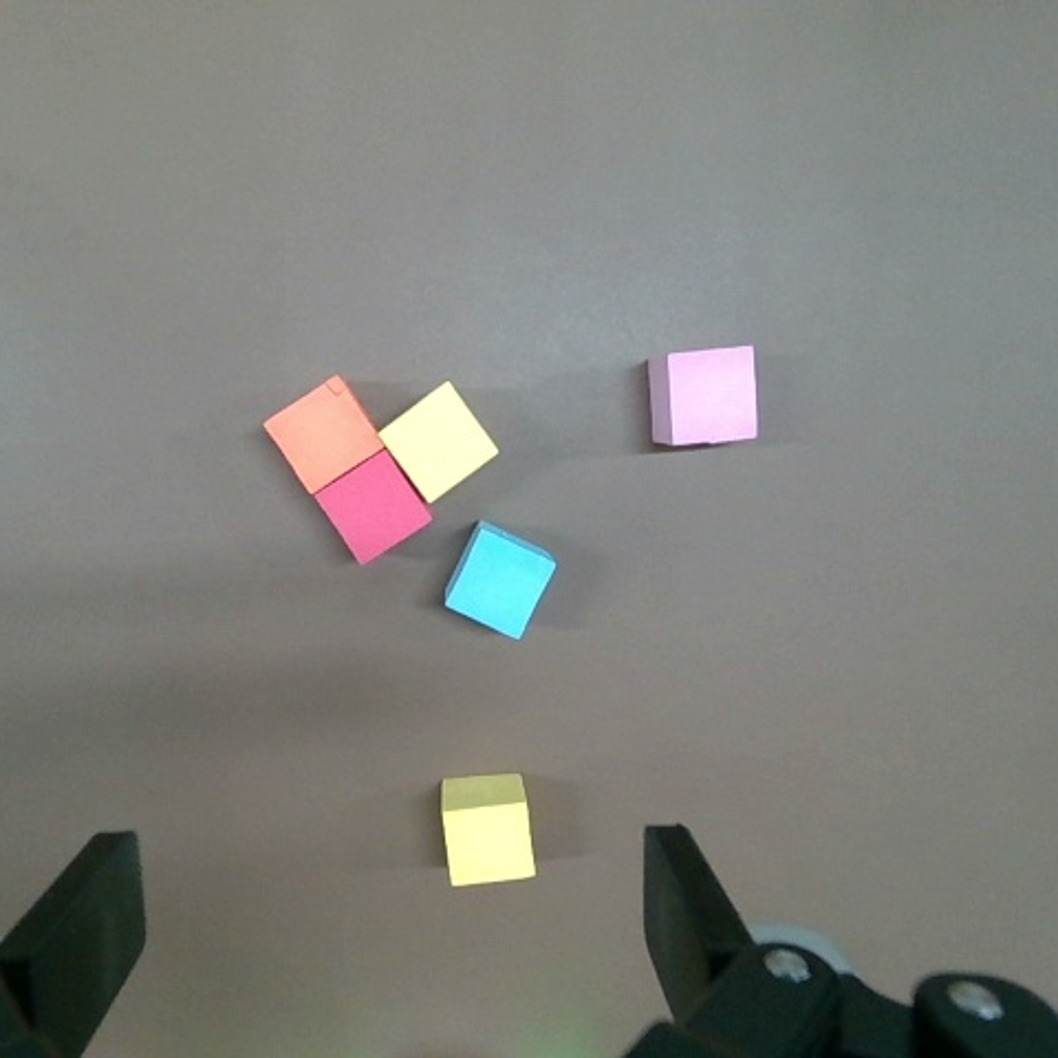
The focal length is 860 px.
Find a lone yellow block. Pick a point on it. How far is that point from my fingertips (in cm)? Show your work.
Where the fingertips would meet: at (394, 843), depth ~ 16.4 cm
Lone yellow block: at (488, 829), depth ~ 63.0 cm
Ahead = object depth - fingertip depth = 63.0 - 16.4 = 46.6 cm
Right of the fingertips ~ 3.9 cm
Down from the fingertips ~ 16.0 cm
Distance = sqrt(ahead**2 + right**2 + down**2) = sqrt(46.6**2 + 3.9**2 + 16.0**2) = 49.4 cm
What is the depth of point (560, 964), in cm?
70.1
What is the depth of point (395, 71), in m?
0.61
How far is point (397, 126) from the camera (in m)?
0.62
